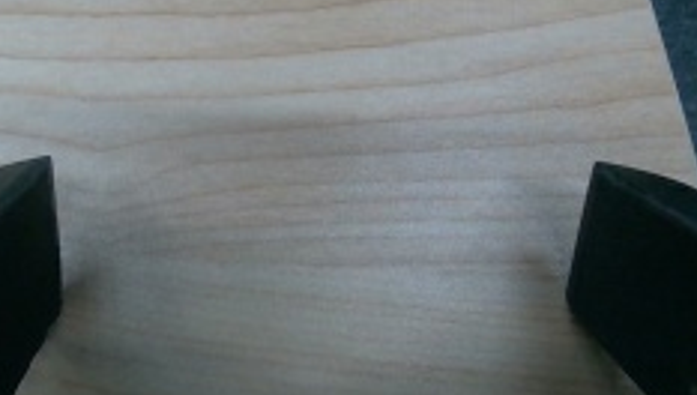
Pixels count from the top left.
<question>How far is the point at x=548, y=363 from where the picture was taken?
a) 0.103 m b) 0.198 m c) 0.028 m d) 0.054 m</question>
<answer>a) 0.103 m</answer>
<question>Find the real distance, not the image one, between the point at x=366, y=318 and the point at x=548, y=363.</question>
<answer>0.028 m</answer>
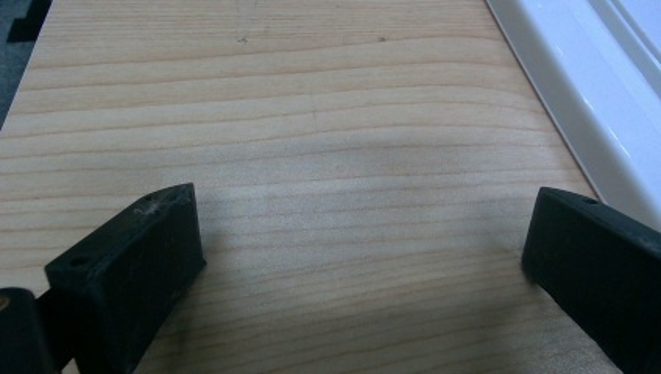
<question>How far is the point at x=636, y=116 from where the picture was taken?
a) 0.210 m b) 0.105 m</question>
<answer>b) 0.105 m</answer>
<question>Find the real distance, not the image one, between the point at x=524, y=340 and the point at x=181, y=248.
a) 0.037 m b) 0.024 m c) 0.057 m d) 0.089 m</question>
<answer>d) 0.089 m</answer>
